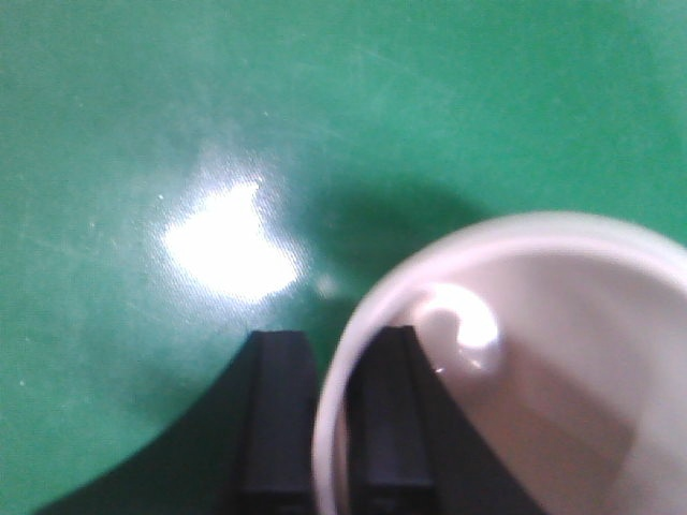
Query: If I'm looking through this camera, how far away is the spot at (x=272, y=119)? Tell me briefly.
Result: The spot at (x=272, y=119) is at a depth of 19.3 cm.
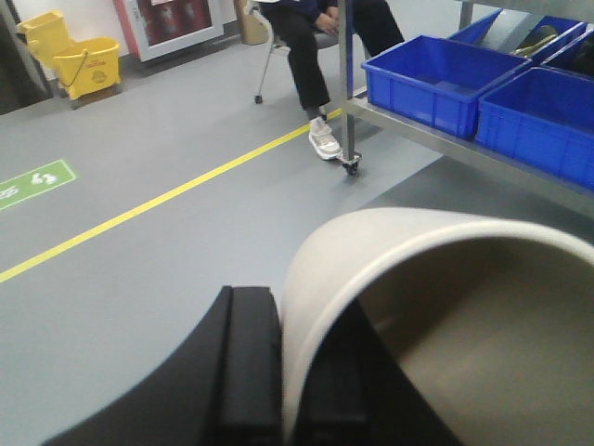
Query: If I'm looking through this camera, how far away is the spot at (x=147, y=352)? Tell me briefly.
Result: The spot at (x=147, y=352) is at a depth of 143.8 cm.
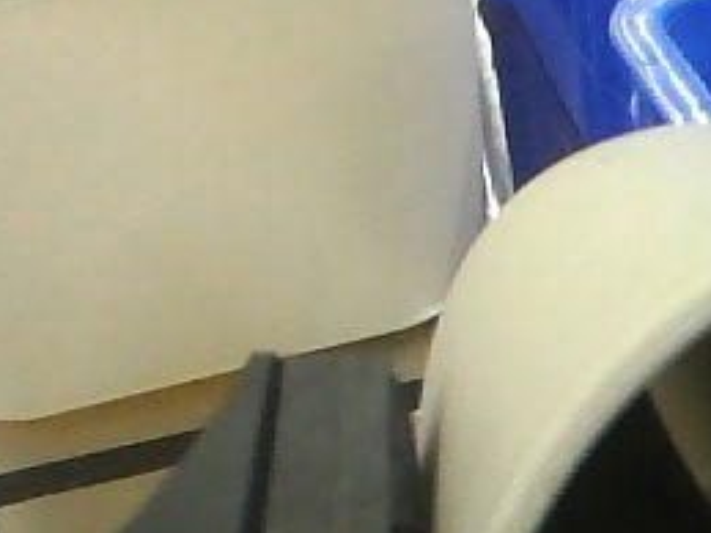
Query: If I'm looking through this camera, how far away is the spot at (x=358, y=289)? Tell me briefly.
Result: The spot at (x=358, y=289) is at a depth of 50.3 cm.
